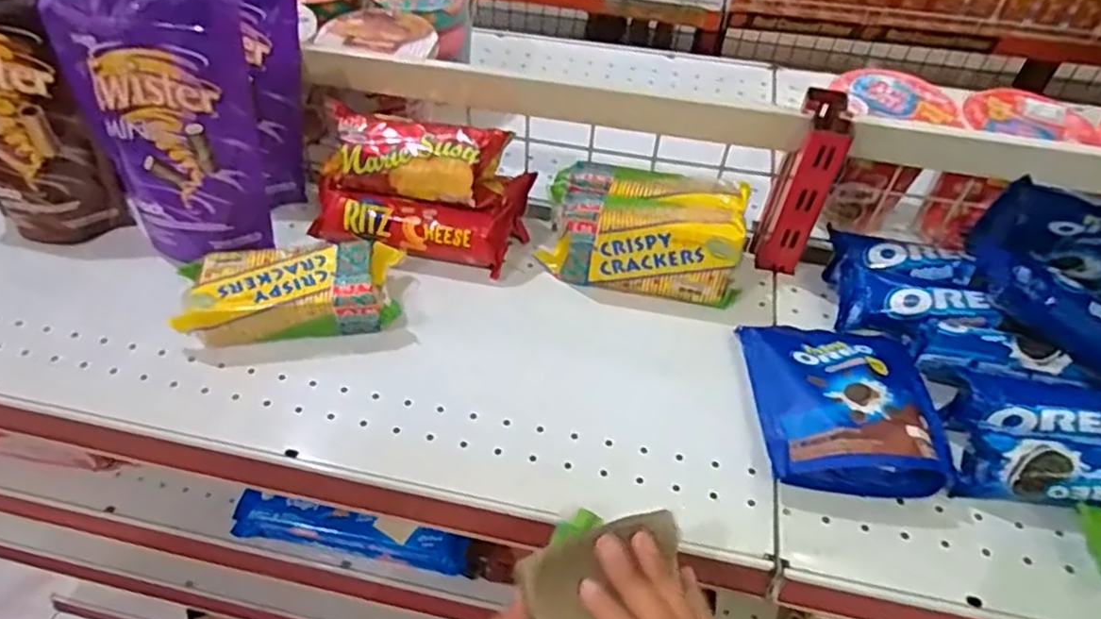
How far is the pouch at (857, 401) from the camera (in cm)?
48.8
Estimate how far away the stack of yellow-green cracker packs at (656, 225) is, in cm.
57.1
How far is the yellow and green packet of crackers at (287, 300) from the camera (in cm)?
53.8
